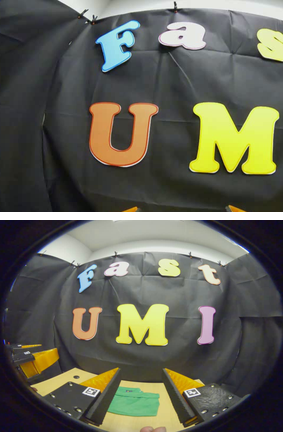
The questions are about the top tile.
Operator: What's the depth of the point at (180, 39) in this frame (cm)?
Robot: roughly 74.1 centimeters
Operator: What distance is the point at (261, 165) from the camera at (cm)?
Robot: roughly 44.9 centimeters
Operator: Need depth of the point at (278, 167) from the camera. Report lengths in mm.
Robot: roughly 423 millimeters
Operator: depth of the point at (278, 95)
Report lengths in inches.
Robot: roughly 20.4 inches
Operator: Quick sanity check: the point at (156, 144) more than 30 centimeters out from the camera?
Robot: yes
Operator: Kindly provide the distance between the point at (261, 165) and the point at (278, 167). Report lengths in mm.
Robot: roughly 76 millimeters
